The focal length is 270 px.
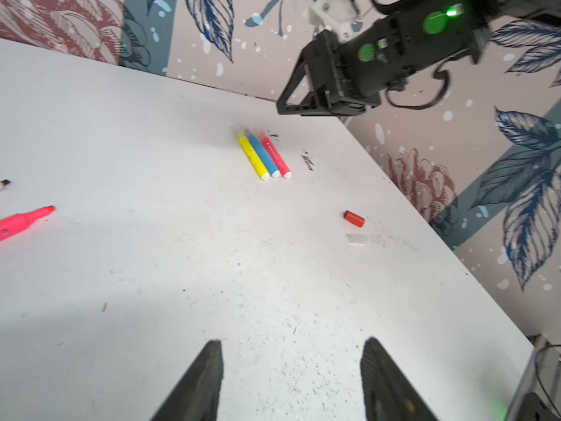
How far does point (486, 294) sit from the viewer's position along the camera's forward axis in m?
0.58

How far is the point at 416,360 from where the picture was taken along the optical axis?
37.6cm

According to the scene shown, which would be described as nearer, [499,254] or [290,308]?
[290,308]

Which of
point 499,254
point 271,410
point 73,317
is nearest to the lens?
point 73,317

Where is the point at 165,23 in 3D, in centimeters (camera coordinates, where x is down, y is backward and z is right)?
(-33.5, -51.6, -21.8)

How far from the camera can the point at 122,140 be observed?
1.254ft

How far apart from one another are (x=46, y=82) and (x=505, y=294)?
931 millimetres

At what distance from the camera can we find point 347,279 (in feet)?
1.35

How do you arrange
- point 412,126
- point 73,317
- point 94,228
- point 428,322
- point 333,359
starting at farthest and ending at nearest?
point 412,126 > point 428,322 > point 333,359 > point 94,228 > point 73,317

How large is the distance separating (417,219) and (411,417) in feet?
2.18

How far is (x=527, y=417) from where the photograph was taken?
390 mm

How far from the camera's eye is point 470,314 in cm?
50.6

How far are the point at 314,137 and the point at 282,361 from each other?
50.8cm

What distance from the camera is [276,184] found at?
0.48 meters

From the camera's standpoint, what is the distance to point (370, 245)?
0.49 m

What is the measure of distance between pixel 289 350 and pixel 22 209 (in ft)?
0.95

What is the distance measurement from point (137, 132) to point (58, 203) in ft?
0.51

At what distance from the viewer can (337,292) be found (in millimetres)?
388

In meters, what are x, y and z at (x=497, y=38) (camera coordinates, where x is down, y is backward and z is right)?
(-0.358, -0.573, 0.482)

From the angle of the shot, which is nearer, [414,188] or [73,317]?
[73,317]

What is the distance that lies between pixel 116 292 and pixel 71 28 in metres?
0.45

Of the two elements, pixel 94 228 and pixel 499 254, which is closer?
pixel 94 228

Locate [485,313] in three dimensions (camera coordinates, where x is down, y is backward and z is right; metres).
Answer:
(0.185, -0.530, 0.397)
